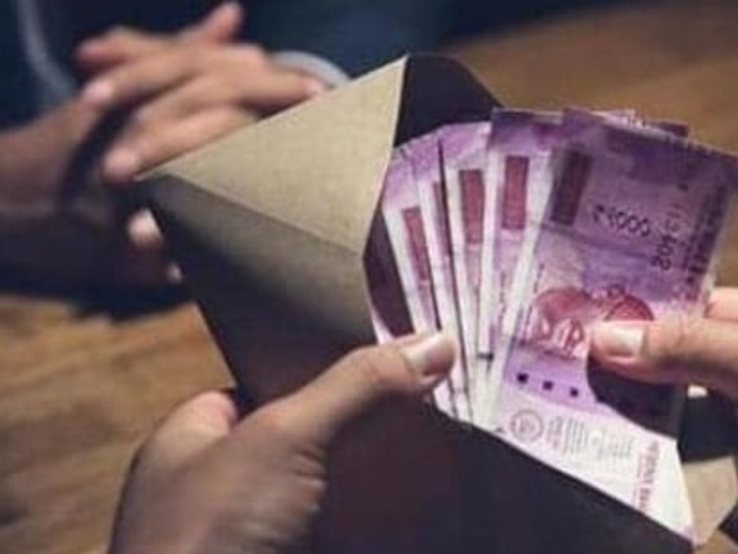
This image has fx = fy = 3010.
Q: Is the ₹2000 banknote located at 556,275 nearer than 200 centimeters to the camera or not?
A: Yes
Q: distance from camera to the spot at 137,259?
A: 132.6 centimeters.
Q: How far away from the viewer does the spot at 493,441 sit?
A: Roughly 99.7 centimeters.
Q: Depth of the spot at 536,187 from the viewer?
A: Approximately 102.1 centimeters.
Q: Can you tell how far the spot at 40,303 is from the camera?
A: It's roughly 133.8 centimeters from the lens.
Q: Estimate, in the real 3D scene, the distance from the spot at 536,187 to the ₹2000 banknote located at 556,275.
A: Close to 3.1 centimeters.
